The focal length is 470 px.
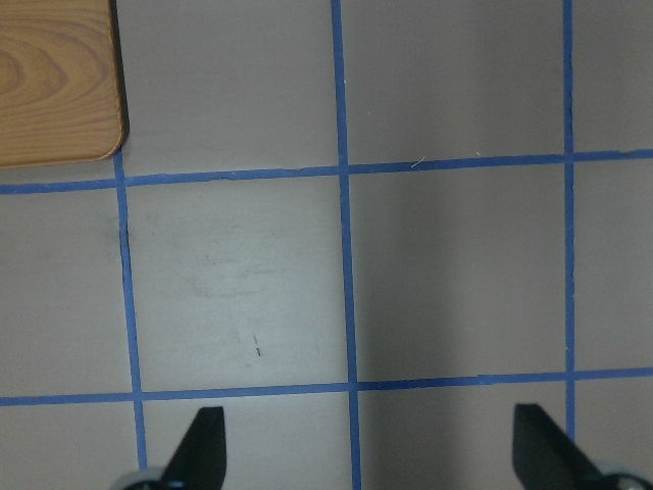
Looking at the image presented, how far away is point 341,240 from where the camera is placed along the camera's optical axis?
51.5cm

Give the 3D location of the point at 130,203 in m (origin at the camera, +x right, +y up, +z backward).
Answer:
(-0.219, 0.044, -0.514)

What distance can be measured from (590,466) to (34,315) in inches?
22.44

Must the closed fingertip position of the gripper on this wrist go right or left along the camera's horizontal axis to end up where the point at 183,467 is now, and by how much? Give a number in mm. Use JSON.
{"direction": "left", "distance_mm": 47}

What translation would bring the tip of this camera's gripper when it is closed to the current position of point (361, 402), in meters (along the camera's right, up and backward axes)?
(0.023, -0.119, -0.368)

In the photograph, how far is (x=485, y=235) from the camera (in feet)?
1.681

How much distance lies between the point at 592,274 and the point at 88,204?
0.555m

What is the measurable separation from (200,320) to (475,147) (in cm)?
35.4

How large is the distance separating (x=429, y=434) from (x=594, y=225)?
0.963 feet

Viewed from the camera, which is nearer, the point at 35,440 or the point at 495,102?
the point at 495,102

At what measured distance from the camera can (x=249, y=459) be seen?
21.07 inches

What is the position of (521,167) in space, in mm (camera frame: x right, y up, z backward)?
(205, 82, -506)

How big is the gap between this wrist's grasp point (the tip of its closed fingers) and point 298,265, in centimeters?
36.2

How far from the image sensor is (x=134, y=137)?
50.8 centimetres

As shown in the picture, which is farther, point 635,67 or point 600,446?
point 600,446

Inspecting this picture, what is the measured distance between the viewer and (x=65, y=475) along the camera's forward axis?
53.9cm

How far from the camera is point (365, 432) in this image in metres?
0.531

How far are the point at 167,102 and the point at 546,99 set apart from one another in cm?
40.3

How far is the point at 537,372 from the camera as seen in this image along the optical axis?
52.4cm

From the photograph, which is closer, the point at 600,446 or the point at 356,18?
the point at 356,18

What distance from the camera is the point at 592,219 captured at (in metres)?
0.510

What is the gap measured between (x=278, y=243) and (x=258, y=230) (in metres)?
0.026

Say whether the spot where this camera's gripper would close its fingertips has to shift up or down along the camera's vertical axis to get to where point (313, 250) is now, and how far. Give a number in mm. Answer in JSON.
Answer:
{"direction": "up", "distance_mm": 51}

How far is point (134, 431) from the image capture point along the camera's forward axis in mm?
534

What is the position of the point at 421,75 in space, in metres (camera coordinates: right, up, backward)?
(0.096, 0.179, -0.500)
